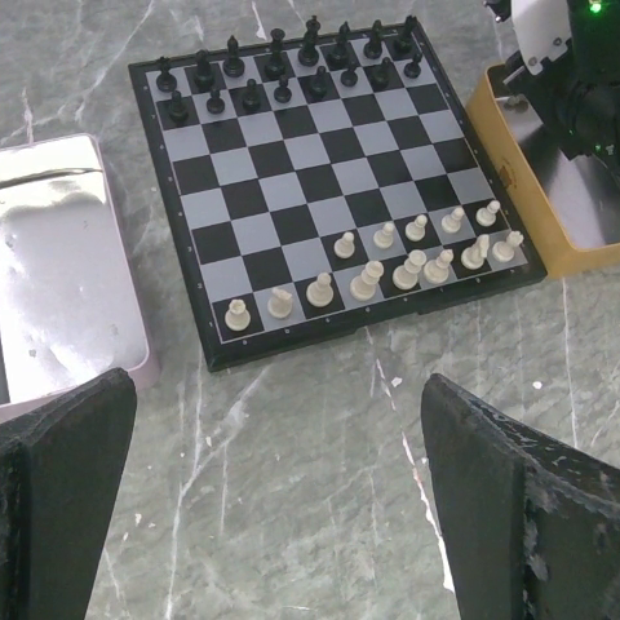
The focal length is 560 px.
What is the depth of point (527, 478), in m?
0.081
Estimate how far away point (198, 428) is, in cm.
39.4
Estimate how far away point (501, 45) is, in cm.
56.5
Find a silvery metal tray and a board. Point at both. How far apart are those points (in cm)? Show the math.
Silvery metal tray: at (48, 323), depth ~ 40.8 cm
Board: at (283, 175), depth ~ 45.9 cm
Offset across the image ~ 21.0 cm
Depth offset = 45.9 - 40.8 = 5.1 cm
Straight-line distance = sqrt(offset across the image**2 + depth offset**2) = sqrt(21.0**2 + 5.1**2) = 21.6 cm
